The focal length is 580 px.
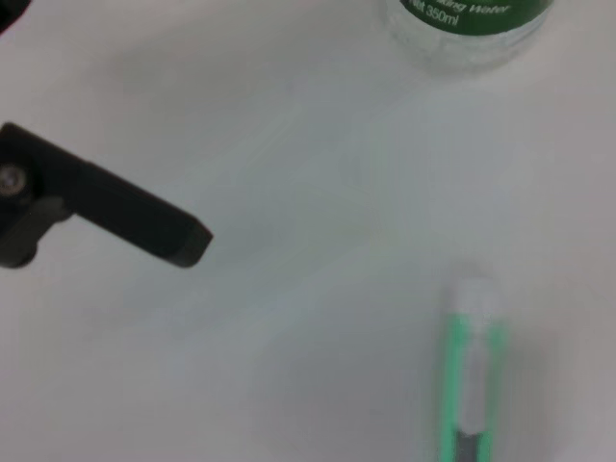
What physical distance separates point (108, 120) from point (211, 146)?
4.0cm

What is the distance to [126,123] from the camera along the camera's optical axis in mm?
214

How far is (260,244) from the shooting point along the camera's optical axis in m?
0.203

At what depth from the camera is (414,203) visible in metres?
0.203

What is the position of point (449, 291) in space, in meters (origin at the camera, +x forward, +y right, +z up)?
(0.196, 0.045, -0.020)

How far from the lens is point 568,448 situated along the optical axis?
18.5 centimetres

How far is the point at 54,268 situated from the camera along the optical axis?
20.5cm

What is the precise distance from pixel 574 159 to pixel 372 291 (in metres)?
0.083

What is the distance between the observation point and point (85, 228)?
0.207m

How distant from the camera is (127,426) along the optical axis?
0.634ft

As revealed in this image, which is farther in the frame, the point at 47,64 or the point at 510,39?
the point at 47,64

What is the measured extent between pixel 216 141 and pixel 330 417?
104 mm

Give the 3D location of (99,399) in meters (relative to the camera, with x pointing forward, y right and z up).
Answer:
(0.196, -0.071, -0.056)

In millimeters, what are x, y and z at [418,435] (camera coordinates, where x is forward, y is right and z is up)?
(188, 33, -65)

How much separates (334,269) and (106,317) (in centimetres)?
8.0

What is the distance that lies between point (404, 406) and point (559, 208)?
8.5 cm

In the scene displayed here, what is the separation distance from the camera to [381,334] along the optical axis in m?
0.194

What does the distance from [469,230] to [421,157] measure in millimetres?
31

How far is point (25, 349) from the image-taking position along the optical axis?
0.200 m
